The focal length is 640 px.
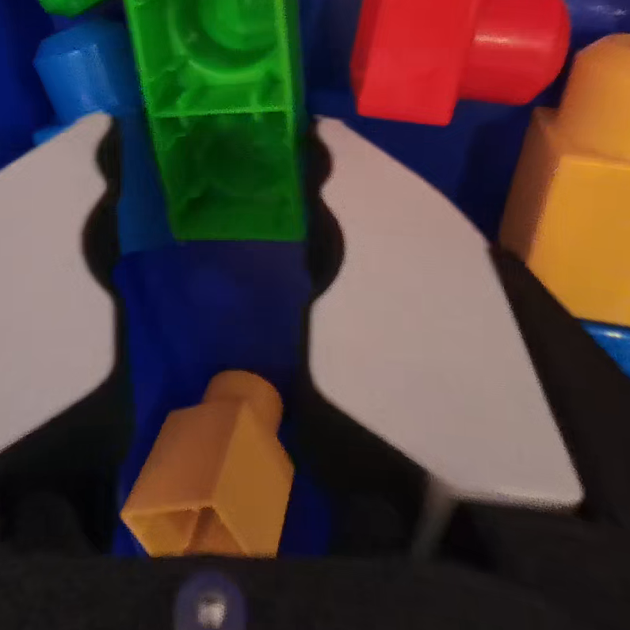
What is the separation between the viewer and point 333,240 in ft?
0.32

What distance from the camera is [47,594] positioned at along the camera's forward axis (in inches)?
2.11

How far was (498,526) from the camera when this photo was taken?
0.226ft

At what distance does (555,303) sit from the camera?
0.09 m

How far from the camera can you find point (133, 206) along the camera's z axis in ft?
0.50

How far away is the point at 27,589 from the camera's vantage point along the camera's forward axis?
5.3 centimetres

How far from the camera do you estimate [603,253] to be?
0.475ft

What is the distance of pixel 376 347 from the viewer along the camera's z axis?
0.08m
